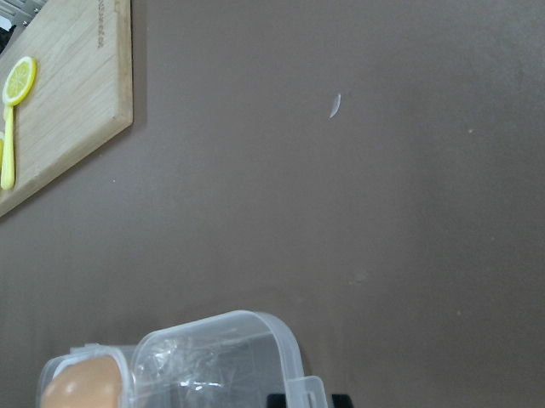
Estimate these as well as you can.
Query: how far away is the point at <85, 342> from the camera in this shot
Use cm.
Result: I'd estimate 31.7 cm.
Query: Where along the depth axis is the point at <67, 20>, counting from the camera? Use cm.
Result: That's 42.9 cm.
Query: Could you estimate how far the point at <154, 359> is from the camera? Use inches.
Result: Around 9.1 in.
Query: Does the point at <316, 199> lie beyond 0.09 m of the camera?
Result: yes
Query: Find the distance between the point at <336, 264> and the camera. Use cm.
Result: Approximately 19.3 cm.
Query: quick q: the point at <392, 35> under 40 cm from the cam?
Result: yes
